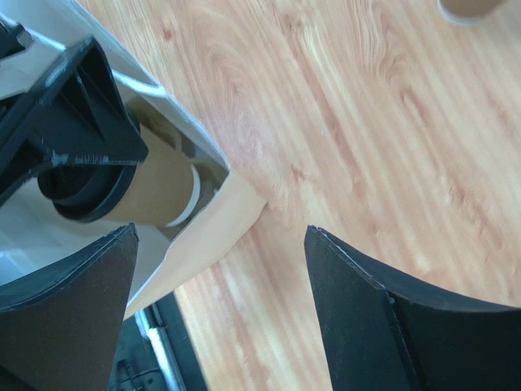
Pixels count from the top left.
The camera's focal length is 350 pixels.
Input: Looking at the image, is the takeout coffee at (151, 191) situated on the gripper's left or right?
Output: Left.
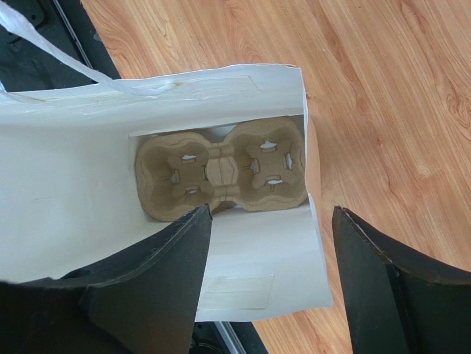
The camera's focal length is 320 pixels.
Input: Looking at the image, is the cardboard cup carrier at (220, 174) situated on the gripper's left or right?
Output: Left.
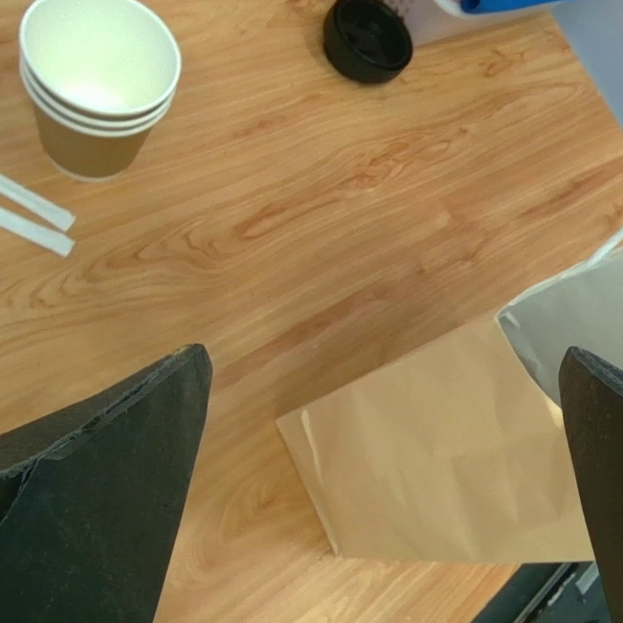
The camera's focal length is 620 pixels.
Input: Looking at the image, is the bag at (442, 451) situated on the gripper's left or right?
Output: Right.
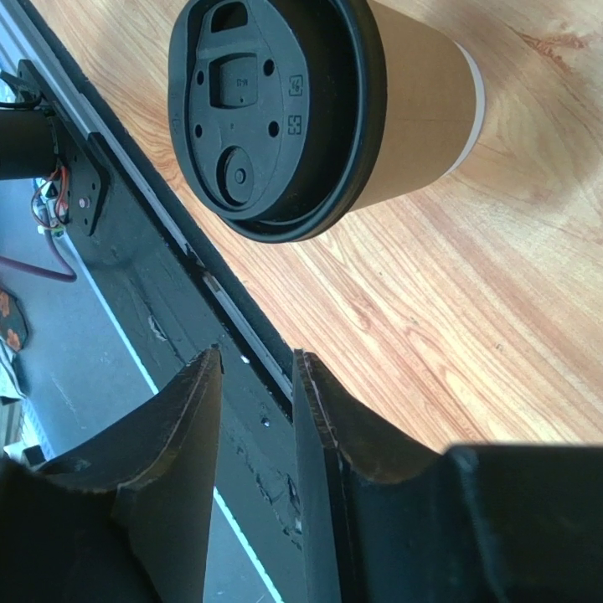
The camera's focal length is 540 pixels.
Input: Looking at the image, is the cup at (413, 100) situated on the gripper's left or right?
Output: Right.
